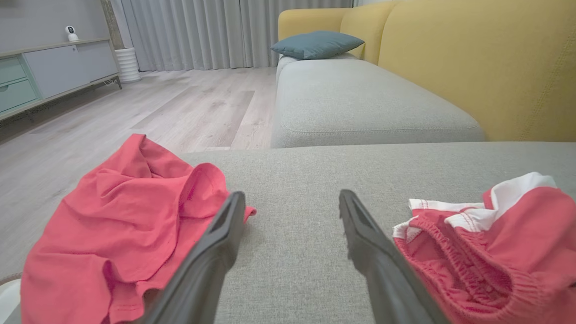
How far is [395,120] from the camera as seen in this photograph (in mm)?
622

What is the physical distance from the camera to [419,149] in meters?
0.415

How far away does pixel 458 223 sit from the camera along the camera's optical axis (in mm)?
187

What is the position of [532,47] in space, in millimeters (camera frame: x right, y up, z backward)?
(558, 264, -534)

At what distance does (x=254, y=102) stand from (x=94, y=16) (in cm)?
223.6

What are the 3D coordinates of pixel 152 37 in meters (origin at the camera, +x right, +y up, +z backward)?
(-1.844, 1.705, -3.388)

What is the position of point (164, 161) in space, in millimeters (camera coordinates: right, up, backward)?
(-154, 1, -304)

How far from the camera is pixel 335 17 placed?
2529 mm

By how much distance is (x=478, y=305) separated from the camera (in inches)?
5.74

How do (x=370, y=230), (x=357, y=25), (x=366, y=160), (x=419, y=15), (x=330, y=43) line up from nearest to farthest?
(x=370, y=230) → (x=366, y=160) → (x=419, y=15) → (x=330, y=43) → (x=357, y=25)

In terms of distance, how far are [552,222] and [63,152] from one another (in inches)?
72.69

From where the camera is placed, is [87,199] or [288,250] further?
[87,199]

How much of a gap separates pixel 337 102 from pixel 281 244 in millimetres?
549

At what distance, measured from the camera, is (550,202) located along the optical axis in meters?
0.175

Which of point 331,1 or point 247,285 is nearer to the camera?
point 247,285

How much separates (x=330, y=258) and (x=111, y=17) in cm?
357.9

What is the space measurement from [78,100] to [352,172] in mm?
2907

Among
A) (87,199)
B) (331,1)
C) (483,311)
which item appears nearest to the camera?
(483,311)

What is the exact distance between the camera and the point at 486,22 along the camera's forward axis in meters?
0.674

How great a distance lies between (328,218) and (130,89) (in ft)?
9.792

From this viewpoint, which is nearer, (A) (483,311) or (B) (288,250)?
(A) (483,311)

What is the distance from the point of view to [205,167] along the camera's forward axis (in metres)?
0.265

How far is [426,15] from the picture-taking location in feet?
3.262
